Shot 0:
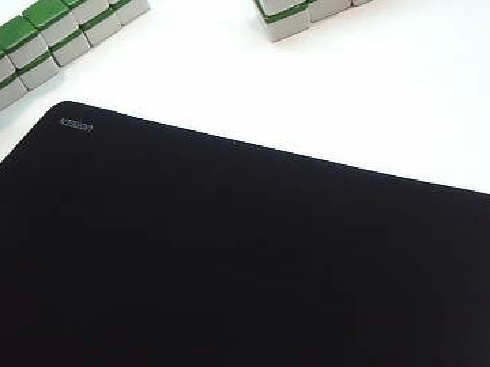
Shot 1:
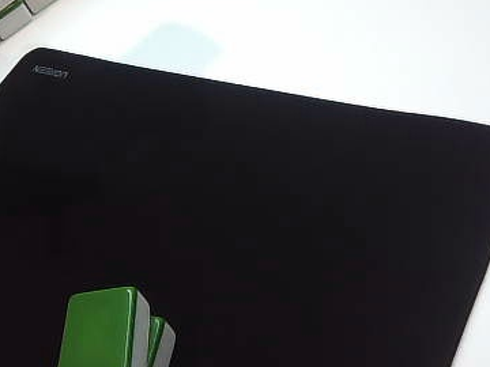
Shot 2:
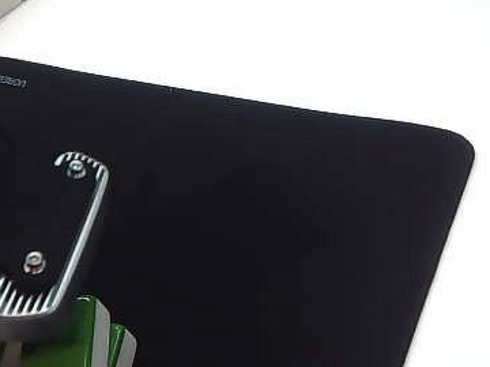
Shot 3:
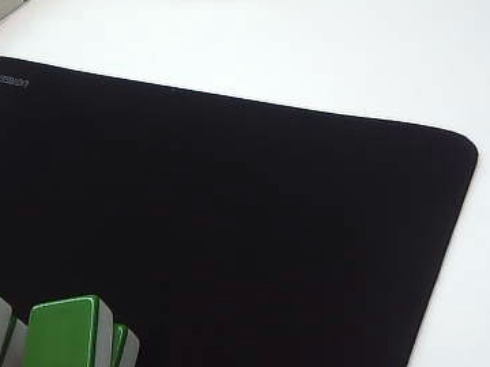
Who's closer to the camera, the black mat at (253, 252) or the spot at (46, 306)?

The spot at (46, 306).

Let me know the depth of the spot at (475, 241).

Approximately 29.9 centimeters.

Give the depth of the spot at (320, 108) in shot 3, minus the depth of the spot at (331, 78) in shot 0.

-6.9 centimeters.

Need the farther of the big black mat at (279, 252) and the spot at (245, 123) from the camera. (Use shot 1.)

The spot at (245, 123).

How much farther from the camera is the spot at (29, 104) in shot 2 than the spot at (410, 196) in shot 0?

7.8 centimeters.

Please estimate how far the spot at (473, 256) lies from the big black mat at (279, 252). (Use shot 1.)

Approximately 8.8 centimeters.

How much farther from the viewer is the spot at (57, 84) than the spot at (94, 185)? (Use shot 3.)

Approximately 6.6 centimeters.

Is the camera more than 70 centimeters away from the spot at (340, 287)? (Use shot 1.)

No.

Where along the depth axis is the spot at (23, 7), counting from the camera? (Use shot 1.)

Approximately 50.7 centimeters.

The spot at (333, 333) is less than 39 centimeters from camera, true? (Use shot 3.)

Yes.

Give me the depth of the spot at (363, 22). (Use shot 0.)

Approximately 46.7 centimeters.

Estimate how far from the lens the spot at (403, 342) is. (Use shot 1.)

Approximately 27.6 centimeters.

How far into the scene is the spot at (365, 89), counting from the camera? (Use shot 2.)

Approximately 36.7 centimeters.

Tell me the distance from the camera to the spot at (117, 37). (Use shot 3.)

Approximately 45.8 centimeters.

